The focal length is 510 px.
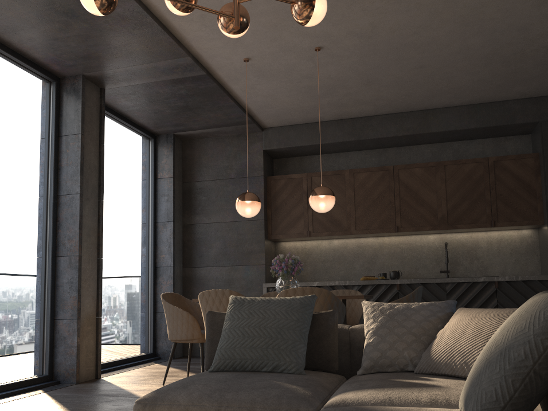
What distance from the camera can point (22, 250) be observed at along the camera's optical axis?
4548mm

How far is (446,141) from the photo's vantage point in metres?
6.71

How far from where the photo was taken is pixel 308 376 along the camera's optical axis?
7.96 ft

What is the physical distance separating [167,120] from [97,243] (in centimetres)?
201

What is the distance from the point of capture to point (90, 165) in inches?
205

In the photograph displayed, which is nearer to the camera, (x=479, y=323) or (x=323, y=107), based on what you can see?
(x=479, y=323)

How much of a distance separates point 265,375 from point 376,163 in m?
4.94

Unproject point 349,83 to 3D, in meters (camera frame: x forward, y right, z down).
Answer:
(5.59, 0.82, -1.31)

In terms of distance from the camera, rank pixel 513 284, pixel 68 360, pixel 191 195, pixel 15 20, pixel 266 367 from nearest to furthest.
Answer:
pixel 266 367, pixel 15 20, pixel 68 360, pixel 513 284, pixel 191 195

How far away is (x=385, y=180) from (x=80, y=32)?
388cm

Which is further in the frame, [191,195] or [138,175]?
[191,195]

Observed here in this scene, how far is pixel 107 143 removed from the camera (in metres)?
5.98

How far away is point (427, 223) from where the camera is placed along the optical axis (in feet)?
20.6

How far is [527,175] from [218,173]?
391 cm

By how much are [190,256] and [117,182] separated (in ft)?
4.85

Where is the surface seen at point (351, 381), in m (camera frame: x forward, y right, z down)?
(2.34, 0.37, 0.83)

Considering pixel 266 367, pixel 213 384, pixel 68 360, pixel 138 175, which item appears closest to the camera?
pixel 213 384

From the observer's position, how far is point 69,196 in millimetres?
4965

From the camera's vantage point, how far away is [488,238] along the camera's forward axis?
6372mm

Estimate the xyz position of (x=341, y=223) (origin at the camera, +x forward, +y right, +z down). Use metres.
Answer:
(6.58, 0.88, 0.23)

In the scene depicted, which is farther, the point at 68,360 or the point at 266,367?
the point at 68,360

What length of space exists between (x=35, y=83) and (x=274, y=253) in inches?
142

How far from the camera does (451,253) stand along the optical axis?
21.2 feet
